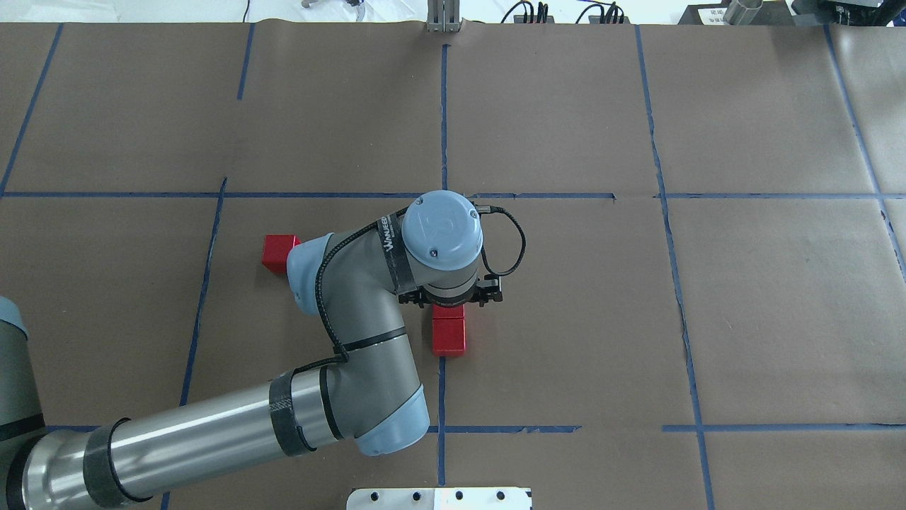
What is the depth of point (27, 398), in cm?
48.3
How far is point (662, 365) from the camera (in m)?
0.79
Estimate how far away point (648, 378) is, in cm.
78.8
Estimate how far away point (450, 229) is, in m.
0.46
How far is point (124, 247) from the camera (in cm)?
85.4
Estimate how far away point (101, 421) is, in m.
0.76
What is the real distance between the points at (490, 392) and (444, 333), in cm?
12.2
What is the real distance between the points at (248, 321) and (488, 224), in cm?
43.6
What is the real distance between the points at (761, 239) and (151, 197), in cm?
108.9
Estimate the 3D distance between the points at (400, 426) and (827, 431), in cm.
70.1
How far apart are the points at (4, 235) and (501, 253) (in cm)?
86.3
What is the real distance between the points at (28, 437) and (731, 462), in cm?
87.5
